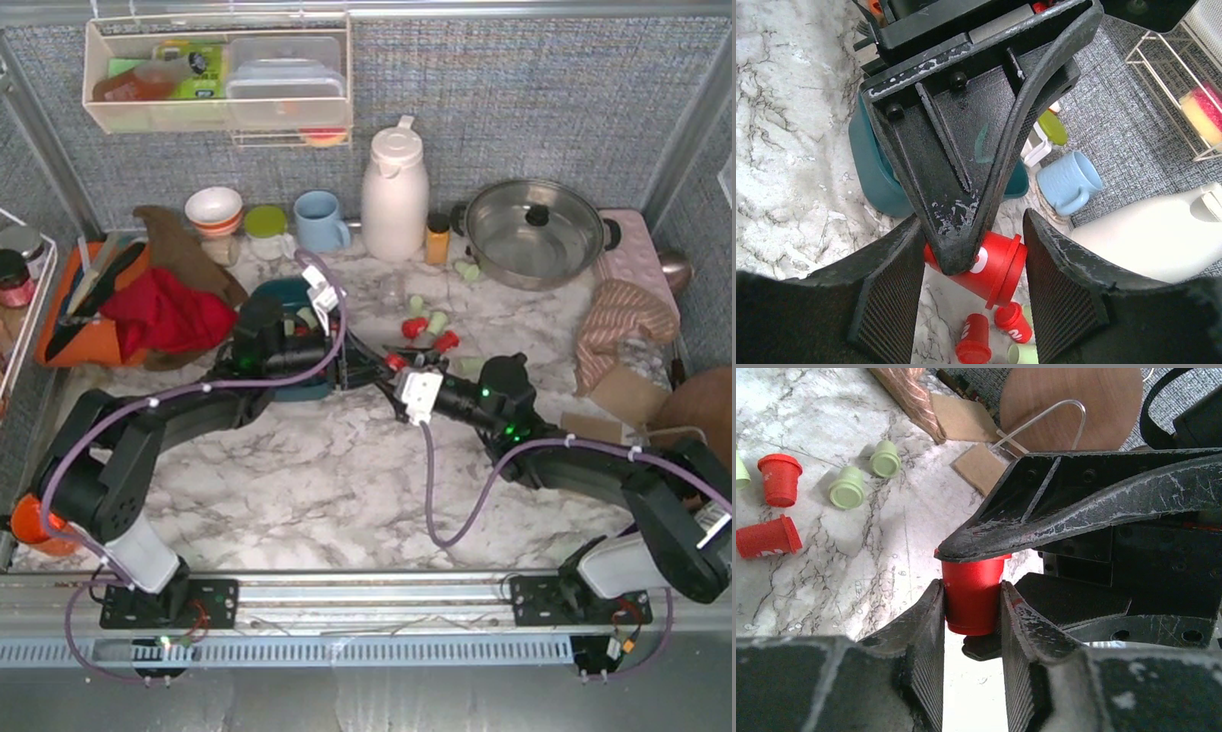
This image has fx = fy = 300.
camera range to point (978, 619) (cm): 13.2
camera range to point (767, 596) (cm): 24.8
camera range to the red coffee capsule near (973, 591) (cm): 12.9
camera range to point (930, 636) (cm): 9.6
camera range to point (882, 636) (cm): 8.1
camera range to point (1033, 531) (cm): 11.5
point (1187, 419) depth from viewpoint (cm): 18.3
